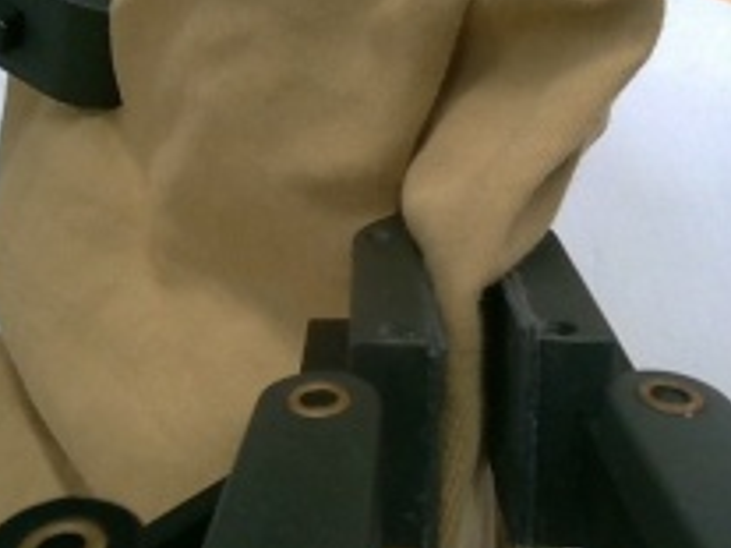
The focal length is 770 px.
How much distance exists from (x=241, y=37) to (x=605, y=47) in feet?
0.14

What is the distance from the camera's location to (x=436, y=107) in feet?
0.31

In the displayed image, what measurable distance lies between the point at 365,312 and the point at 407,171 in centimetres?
2.3

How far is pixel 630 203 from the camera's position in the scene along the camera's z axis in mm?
233

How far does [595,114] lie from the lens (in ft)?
0.29

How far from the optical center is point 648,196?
23.4 cm

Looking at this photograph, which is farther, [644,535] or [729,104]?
[729,104]

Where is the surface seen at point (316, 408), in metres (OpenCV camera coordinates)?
(-0.004, 0.012, 0.069)

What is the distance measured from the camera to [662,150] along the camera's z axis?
0.24 m

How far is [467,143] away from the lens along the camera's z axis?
91 millimetres

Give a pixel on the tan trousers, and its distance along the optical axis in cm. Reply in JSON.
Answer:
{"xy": [301, 76], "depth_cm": 9.5}

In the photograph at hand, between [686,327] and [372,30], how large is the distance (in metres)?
0.15

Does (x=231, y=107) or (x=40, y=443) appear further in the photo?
(x=40, y=443)

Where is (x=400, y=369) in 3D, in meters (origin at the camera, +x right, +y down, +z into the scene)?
(0.004, 0.009, 0.076)

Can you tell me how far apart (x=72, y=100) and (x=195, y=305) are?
0.05 meters

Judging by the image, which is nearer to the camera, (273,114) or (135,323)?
(273,114)

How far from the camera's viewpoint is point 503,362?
0.09 meters

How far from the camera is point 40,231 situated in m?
0.14
